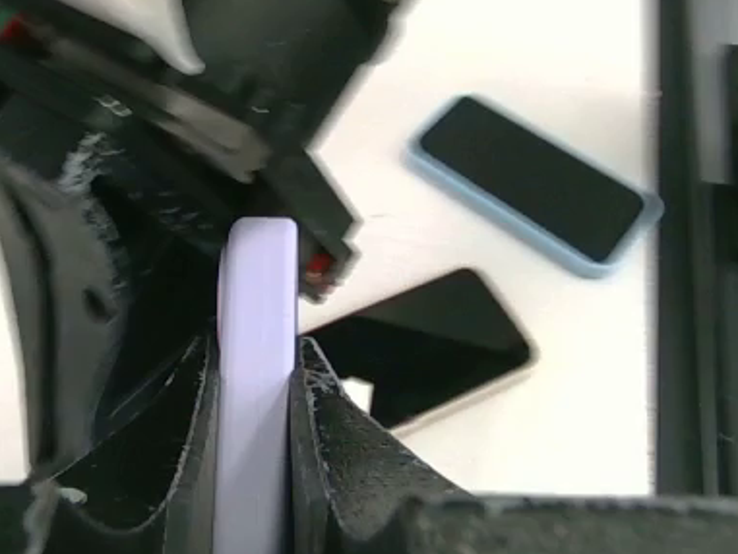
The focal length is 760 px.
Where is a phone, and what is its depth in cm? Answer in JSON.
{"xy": [562, 204], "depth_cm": 47.6}
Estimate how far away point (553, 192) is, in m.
0.481
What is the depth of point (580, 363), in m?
0.425
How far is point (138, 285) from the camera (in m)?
0.157
